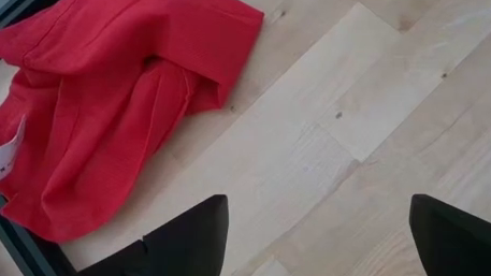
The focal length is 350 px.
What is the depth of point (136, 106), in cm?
25.6
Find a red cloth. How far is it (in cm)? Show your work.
Pixel: (131, 54)
Edges: (28, 18), (158, 148)
Apparent span = √((158 - 28)² + (148 - 18)²) = 184 px
Real span ≈ 13.9 cm
Depth = focal length · real span / apparent span = 350 · 13.9 / 184 = 26.4 cm
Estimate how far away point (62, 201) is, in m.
0.25
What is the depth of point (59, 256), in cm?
26.2
